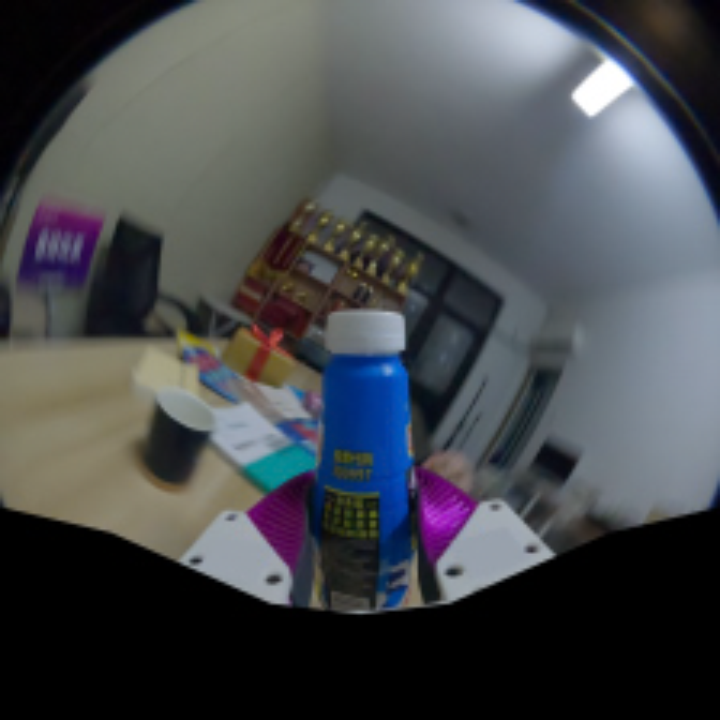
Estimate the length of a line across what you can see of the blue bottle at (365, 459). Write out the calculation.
Actual size ≈ 3.4 cm
Edges: (321, 460), (411, 458)
Apparent size = √((411 − 321)² + (460 − 458)²) = 90 px
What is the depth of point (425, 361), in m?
3.59
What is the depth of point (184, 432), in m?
0.24
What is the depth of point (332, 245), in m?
3.22
